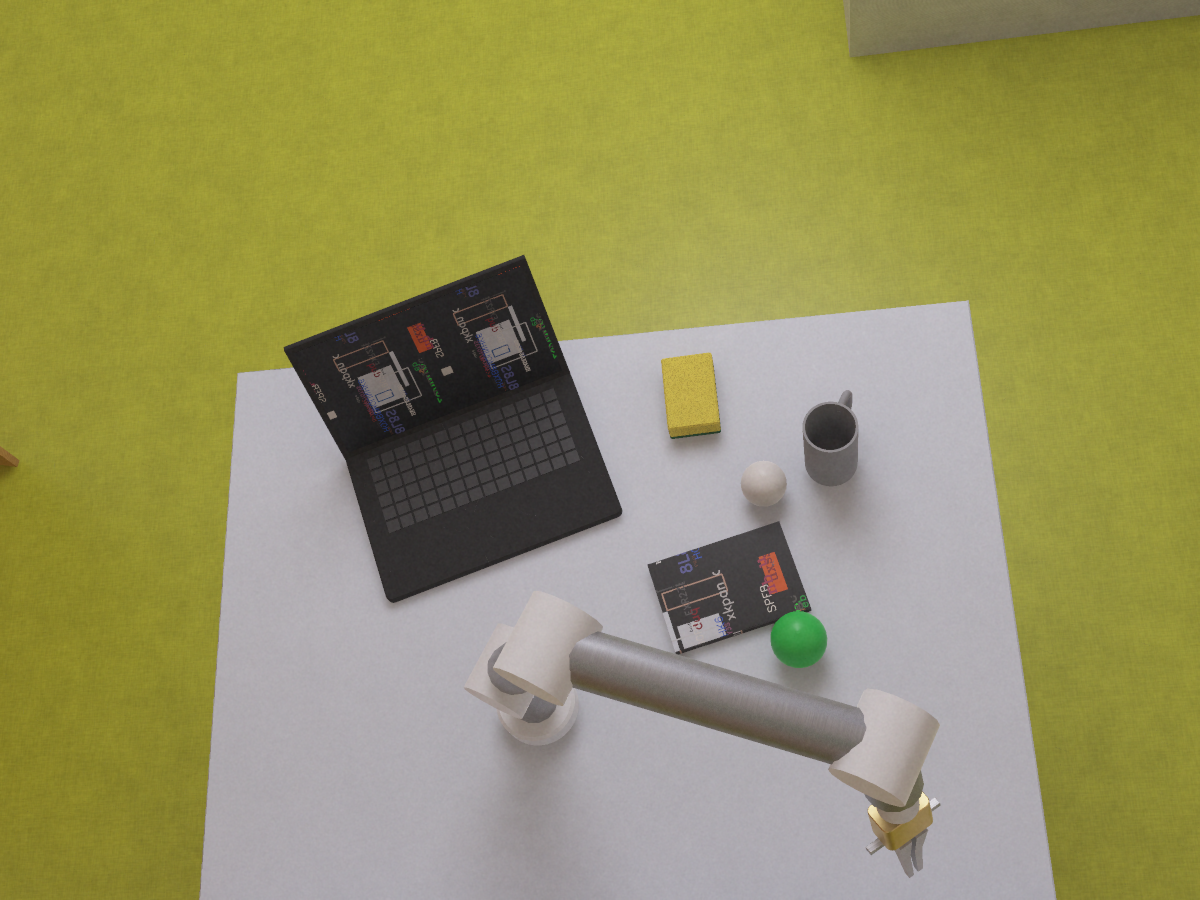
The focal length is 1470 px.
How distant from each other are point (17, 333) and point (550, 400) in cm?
149.5

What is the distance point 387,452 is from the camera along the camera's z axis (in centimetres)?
193.1

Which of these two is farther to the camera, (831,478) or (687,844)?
(831,478)

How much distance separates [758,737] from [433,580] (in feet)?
2.15

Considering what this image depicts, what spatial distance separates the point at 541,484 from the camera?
1.88m

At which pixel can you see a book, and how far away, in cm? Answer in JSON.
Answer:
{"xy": [728, 587], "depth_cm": 179.0}

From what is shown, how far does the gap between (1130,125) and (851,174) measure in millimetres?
518

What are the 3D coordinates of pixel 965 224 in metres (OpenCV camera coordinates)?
(0.671, -0.414, 2.694)

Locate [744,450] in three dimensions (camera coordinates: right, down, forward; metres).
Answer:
(0.184, 0.001, 1.868)

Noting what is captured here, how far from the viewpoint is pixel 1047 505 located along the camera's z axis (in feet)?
8.10

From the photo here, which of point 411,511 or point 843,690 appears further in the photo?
point 411,511

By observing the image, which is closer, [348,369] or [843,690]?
[843,690]

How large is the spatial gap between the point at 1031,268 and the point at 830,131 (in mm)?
473

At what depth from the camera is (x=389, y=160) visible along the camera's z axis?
2.95 metres

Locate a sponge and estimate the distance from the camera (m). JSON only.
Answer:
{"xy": [690, 395], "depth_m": 1.873}

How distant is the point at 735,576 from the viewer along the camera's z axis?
1794 millimetres

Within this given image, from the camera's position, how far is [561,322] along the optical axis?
2.75m

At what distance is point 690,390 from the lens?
1876 mm

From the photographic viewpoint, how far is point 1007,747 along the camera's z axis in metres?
1.68
